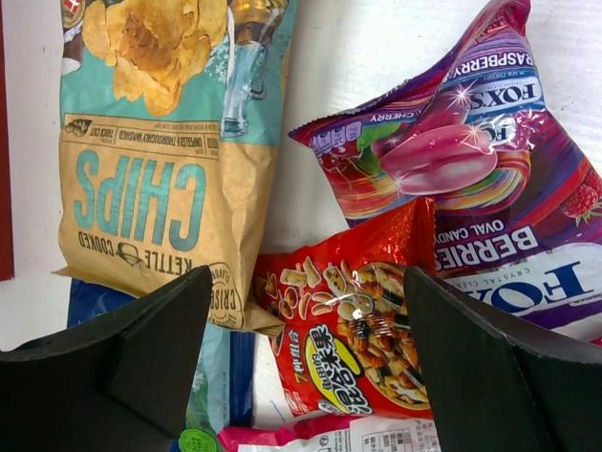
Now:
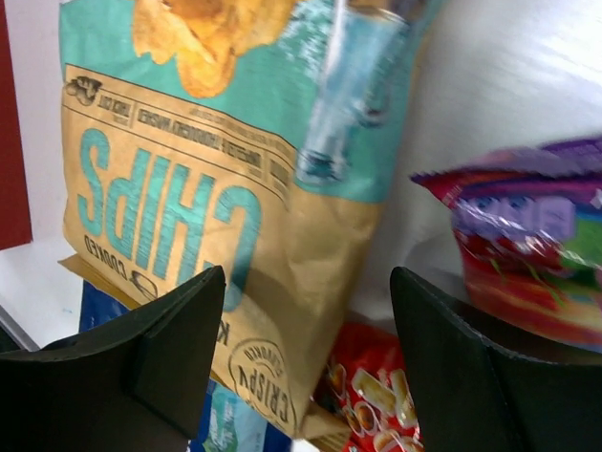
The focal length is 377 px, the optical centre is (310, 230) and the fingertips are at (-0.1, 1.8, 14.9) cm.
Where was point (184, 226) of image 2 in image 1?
[155, 198]
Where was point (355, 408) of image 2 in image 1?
[285, 295]
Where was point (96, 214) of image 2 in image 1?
[88, 210]
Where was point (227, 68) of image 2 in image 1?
[177, 94]
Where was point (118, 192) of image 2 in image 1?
[106, 188]
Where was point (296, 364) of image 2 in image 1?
[237, 263]
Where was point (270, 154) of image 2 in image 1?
[207, 134]
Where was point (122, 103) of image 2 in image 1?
[107, 130]
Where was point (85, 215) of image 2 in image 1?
[80, 214]
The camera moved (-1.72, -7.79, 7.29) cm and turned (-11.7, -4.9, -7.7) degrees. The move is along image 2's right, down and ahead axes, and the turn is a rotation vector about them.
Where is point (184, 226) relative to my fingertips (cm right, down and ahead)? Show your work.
In image 1: (155, 198)
Lens distortion: small
Corrected for the turn = (155, 198) rotated by (11.7, 4.9, 7.7) degrees = (196, 101)
Disparity in y = 101 − 226 = -125 px
Pixels from centre = 101 − 230 = -129 px
Depth = (focal length × move down − pixels from centre × move ahead) / disparity = (377 × (-7.79) − (-129) × 7.29) / (-125) = (-2936.83 − (-940.41)) / (-125) = -1996.42 / (-125) = 16.0 cm
Right of the camera = (x − centre x) × depth / focal length = (184 − 310) × 16.0 / 377 = -5.3 cm
Down from the camera = (y − centre y) × depth / focal length = (226 − 230) × 16.0 / 377 = -0.2 cm
From the fingertips = (right, down, depth) − fingertips = (-5.3, -0.2, 16.0) − (-0.1, 1.8, 14.9) = (-5.2, -2.0, 1.1) cm
Between the fingers? no
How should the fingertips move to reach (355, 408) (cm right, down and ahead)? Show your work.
In image 1: (285, 295)
Lens distortion: small
Corrected for the turn = (285, 295) rotated by (11.7, 4.9, 7.7) degrees = (314, 216)
Disparity in y = 216 − 408 = -192 px
Pixels from centre = 216 − 230 = -14 px
Depth = (focal length × move down − pixels from centre × move ahead) / disparity = (377 × (-7.79) − (-14) × 7.29) / (-192) = (-2936.83 − (-102.06)) / (-192) = -2834.77 / (-192) = 14.8 cm
Right of the camera = (x − centre x) × depth / focal length = (355 − 310) × 14.8 / 377 = 1.8 cm
Down from the camera = (y − centre y) × depth / focal length = (408 − 230) × 14.8 / 377 = 7.0 cm
From the fingertips = (right, down, depth) − fingertips = (1.8, 7.0, 14.8) − (-0.1, 1.8, 14.9) = (1.9, 5.2, -0.1) cm
Between the fingers? no
